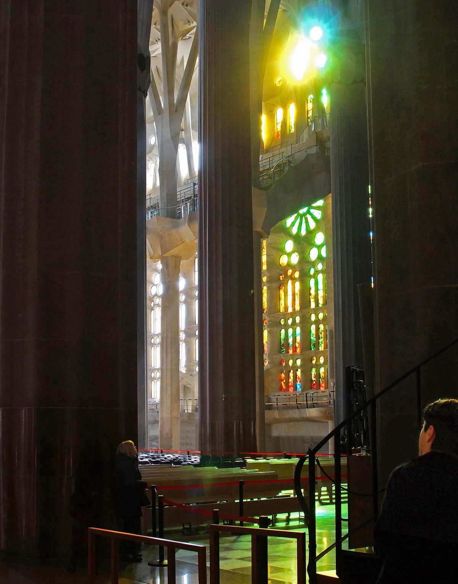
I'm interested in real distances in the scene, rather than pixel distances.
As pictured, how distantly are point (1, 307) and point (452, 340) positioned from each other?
491cm

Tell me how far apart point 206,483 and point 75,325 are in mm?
3557

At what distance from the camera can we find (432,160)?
6.27 meters

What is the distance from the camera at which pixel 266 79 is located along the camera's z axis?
38.5 metres

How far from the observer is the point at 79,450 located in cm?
765

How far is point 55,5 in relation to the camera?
843cm

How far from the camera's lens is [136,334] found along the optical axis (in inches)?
336

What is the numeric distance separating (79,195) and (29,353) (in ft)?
6.08

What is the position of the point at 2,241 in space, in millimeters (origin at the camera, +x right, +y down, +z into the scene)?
(-2565, -578, 8180)

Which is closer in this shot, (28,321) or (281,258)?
(28,321)

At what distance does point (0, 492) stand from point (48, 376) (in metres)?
1.33

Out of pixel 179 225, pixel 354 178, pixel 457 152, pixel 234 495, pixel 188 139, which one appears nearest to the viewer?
pixel 457 152

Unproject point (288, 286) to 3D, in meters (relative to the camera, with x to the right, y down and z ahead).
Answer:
(2.96, -0.28, 35.94)

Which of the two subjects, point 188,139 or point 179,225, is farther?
point 188,139

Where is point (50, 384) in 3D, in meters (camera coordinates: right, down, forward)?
(-1.92, 1.00, 7.75)

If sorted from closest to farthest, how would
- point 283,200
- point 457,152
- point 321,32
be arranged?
point 457,152
point 321,32
point 283,200

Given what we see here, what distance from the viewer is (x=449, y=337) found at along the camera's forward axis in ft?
19.5

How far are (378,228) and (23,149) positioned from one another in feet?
13.7

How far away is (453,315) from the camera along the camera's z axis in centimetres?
595

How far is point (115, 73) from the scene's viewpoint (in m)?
8.56

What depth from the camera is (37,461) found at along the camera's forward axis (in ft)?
24.8

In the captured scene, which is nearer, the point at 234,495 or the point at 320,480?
the point at 234,495

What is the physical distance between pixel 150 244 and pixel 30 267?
29.5 meters
